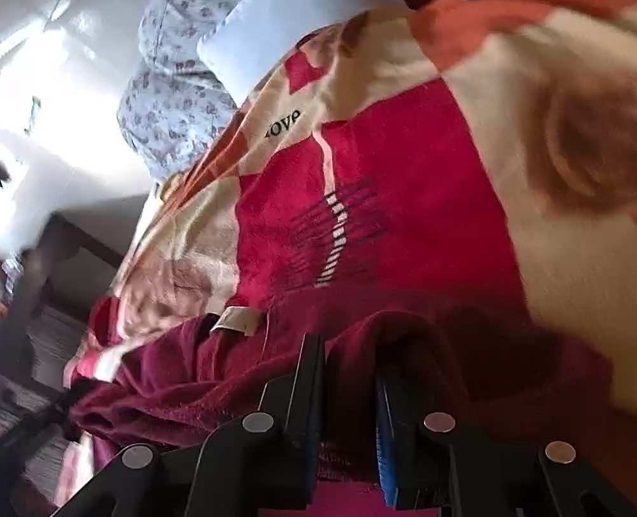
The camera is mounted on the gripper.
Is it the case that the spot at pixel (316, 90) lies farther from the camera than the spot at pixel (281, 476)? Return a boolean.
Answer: True
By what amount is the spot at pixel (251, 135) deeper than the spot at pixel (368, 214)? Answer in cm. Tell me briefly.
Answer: Around 16.4cm, I think.
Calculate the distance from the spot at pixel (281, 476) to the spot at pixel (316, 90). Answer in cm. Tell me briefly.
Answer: Best guess: 38.5cm.
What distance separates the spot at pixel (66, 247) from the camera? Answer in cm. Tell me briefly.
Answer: Around 166.2cm.
